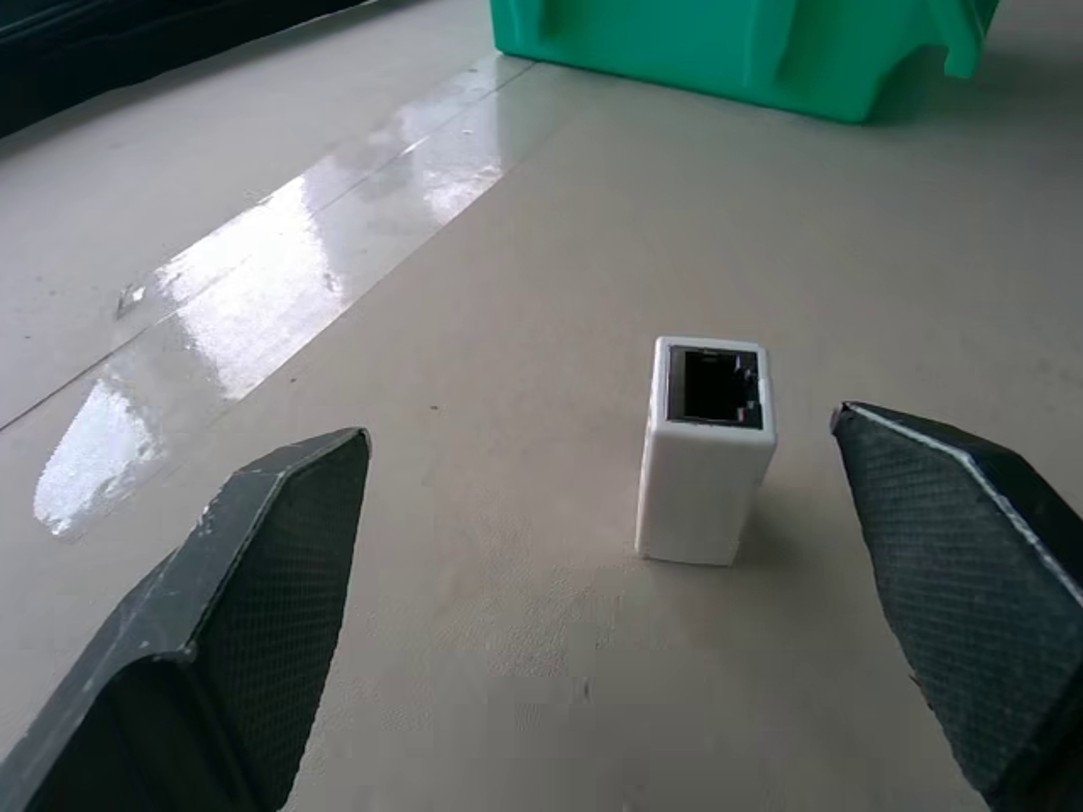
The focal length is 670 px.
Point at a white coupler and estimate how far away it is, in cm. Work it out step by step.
Pixel: (708, 445)
Edges: (645, 444), (770, 458)
Size in pixels = sqrt((770 - 645)**2 + (458 - 444)**2) = 126 px
Real size ~ 1.7 cm
Depth = focal length * real size / size in pixels = 670 * 1.7 / 126 = 9.0 cm
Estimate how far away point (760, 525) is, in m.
0.12
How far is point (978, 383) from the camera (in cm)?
14.2
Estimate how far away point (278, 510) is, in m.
0.07
